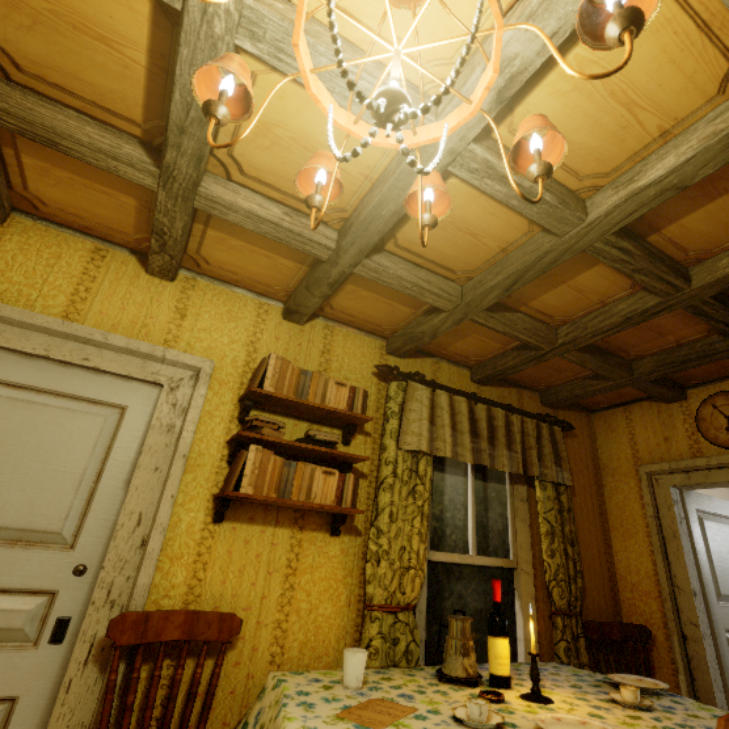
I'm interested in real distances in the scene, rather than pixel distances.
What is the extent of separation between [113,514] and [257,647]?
0.99 m

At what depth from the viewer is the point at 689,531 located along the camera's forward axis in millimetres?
3335

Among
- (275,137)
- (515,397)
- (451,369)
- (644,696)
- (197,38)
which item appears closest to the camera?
(197,38)

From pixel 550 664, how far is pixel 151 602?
2471 millimetres

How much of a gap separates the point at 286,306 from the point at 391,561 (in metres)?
1.74

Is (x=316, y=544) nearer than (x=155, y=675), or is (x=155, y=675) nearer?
(x=155, y=675)

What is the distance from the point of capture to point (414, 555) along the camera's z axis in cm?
262

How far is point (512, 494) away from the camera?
340cm

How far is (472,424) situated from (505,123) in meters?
2.12

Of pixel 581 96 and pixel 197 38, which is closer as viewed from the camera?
pixel 197 38

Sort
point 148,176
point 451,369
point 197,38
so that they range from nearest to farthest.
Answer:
point 197,38 < point 148,176 < point 451,369

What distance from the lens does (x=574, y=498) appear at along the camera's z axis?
12.2ft

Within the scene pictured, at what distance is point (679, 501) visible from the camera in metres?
3.43

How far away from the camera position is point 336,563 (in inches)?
101

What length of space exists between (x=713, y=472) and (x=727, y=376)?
769 mm

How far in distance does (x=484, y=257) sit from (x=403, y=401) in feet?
3.74

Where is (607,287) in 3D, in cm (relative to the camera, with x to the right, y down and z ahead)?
(144, -46, 239)

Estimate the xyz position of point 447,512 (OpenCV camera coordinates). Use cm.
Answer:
(62, 107, 311)

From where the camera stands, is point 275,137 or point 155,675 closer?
point 275,137

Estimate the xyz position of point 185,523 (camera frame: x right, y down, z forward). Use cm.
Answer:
(-92, 81, 226)

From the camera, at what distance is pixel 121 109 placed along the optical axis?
169 cm

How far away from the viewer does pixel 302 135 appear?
1703mm

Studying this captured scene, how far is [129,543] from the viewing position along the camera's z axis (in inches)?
83.7
